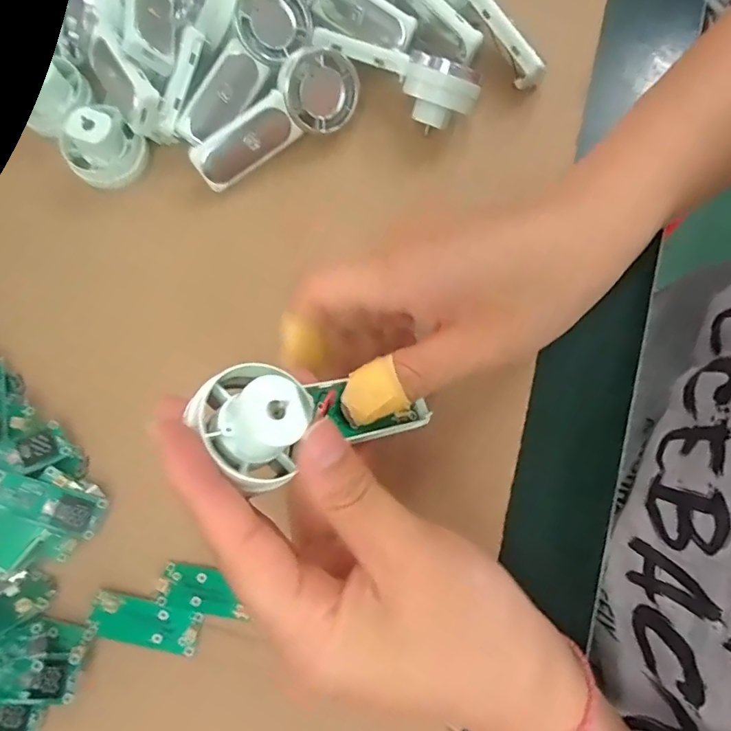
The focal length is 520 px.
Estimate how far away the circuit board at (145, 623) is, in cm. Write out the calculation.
Opposite edges: (90, 611), (198, 635)
Real span ~ 5.0 cm
Span in pixels = sqrt((198 - 90)**2 + (635 - 611)**2) = 111 px
Distance = focal length * real span / span in pixels = 520 * 5.0 / 111 = 23.4 cm
